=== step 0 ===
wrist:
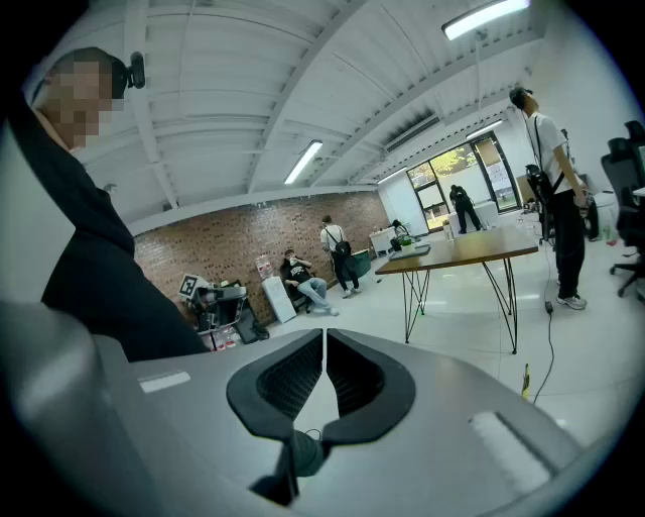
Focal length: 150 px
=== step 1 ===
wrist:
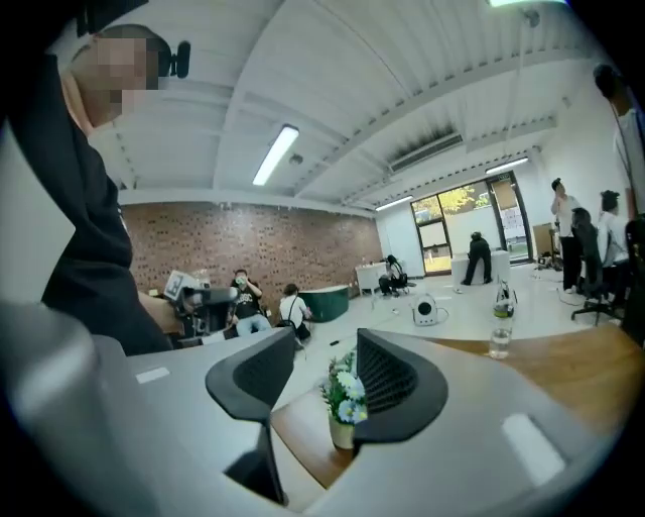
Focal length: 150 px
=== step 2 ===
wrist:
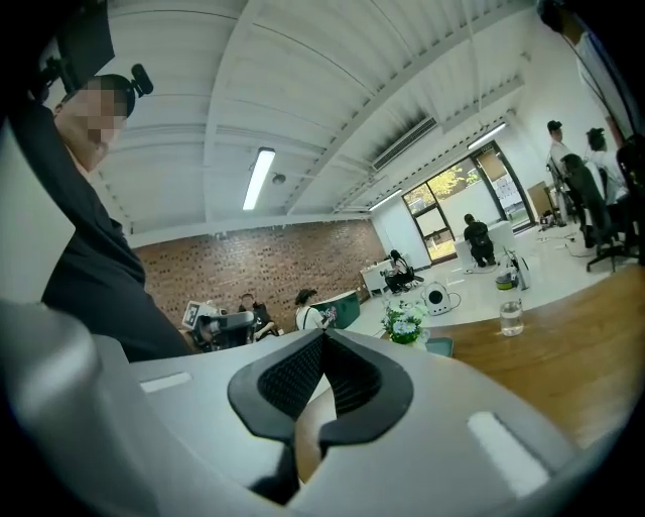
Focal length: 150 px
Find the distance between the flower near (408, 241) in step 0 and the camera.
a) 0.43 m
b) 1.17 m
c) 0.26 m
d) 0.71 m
b
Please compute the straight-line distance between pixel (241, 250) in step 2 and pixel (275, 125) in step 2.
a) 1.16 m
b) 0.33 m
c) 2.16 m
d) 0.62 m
c
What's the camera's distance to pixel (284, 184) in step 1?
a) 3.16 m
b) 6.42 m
a
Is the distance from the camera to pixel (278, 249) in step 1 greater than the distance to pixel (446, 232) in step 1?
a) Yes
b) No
b
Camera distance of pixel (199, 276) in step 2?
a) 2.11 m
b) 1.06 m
a
